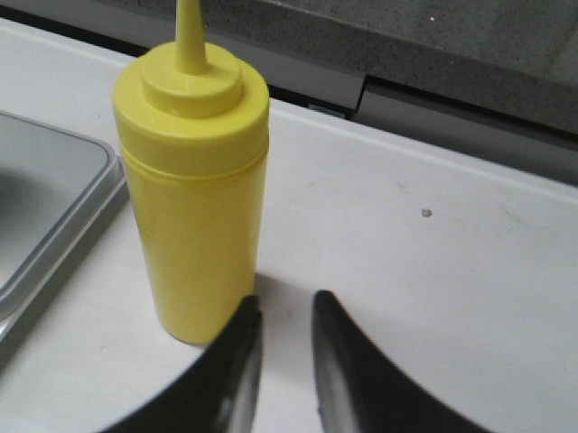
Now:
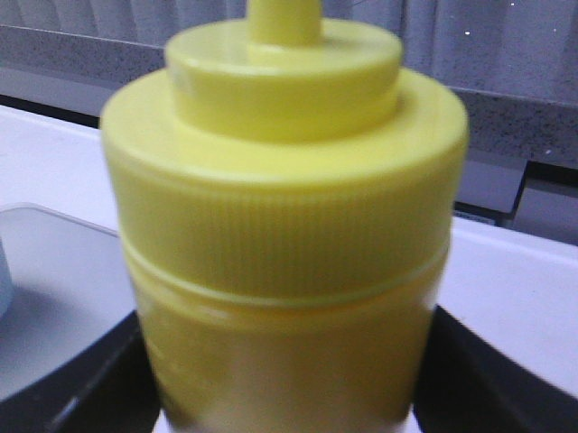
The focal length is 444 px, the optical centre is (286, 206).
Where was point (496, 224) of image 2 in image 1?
[345, 117]
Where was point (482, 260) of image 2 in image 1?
[330, 144]
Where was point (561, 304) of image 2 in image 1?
[374, 173]
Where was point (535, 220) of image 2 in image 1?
[370, 115]
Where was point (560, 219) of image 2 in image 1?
[385, 114]
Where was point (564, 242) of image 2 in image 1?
[388, 130]
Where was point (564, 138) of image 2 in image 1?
[385, 58]
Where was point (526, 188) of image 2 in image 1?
[365, 92]
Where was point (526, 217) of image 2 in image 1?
[365, 112]
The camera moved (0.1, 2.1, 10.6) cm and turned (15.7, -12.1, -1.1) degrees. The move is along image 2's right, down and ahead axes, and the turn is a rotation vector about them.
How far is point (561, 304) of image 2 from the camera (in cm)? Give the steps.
Same point in image 1: (374, 173)
Lens distortion: small
Corrected for the turn = (374, 173) rotated by (-15.7, 12.1, 1.1) degrees = (480, 301)
Disparity in x = 480 - 561 = -81 px
Pixels from centre = 480 - 286 = 194 px
Depth = (focal length * move right - pixels from centre * move ahead) / disparity = (444 * 0.1 - 194 * 10.6) / (-81) = (44.4 - 2056.4) / (-81) = -2012 / (-81) = 24.8 cm
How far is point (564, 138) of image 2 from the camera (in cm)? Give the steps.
Same point in image 1: (385, 58)
Lens distortion: small
Corrected for the turn = (385, 58) rotated by (-15.7, 12.1, 1.1) degrees = (484, 182)
Disparity in x = 484 - 564 = -80 px
Pixels from centre = 484 - 286 = 198 px
Depth = (focal length * move right - pixels from centre * move ahead) / disparity = (444 * 0.1 - 198 * 10.6) / (-80) = (44.4 - 2098.8) / (-80) = -2054.4 / (-80) = 25.7 cm
